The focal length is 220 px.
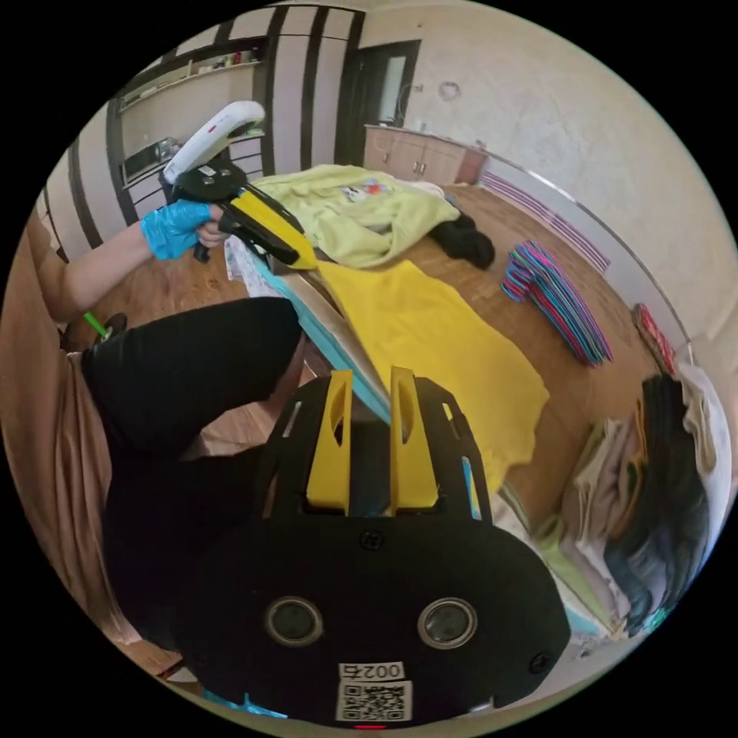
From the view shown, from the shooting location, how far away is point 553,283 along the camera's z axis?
46.2 centimetres

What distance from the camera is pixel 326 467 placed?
0.223 feet

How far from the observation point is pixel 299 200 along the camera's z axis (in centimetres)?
56.4

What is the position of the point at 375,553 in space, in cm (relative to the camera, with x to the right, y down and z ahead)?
(0.1, 4.4, 4.2)

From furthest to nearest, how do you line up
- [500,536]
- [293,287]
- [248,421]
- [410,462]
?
[248,421]
[293,287]
[410,462]
[500,536]

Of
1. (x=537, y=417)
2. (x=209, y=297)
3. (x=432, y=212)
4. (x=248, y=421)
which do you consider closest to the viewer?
(x=537, y=417)

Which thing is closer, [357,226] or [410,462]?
[410,462]

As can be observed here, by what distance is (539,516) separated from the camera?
278 mm

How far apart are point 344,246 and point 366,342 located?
27.2 centimetres

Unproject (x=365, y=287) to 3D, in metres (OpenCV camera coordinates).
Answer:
(-0.013, -0.177, 0.424)

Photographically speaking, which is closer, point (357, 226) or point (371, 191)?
point (357, 226)

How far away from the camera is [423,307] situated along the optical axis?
0.42 metres

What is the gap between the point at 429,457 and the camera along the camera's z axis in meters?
0.07

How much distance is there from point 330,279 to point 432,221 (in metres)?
0.46

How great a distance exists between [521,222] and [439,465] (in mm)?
1963

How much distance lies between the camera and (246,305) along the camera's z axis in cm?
37.6

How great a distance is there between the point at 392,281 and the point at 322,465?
45.0 cm

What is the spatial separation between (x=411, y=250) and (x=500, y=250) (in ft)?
1.59

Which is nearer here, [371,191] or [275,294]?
[275,294]

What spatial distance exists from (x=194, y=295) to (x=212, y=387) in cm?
156.8

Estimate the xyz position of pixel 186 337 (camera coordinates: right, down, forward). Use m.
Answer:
(-0.310, -0.061, 0.279)

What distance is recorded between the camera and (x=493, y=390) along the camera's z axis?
1.168ft

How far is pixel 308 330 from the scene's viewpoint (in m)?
0.40
